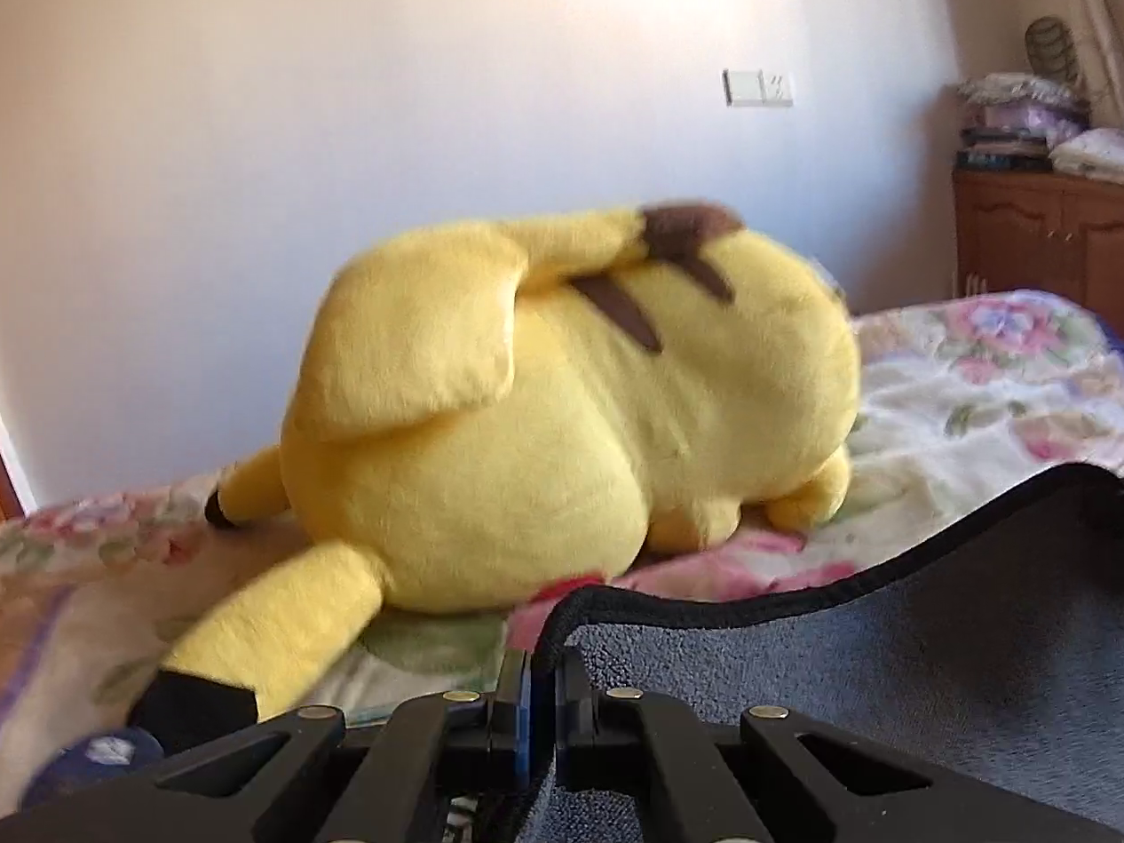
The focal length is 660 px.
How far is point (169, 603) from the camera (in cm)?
42.0
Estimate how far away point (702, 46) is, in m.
1.138
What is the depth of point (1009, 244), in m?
1.222
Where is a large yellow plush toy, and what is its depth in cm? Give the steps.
Location: (567, 420)
Edges: (416, 229), (541, 590)
Span in pixels = sqrt((541 - 416)^2 + (590 - 229)^2) = 382 px
True span: about 21.6 cm
Distance = focal length * true span / span in pixels = 660 * 21.6 / 382 = 37.3 cm
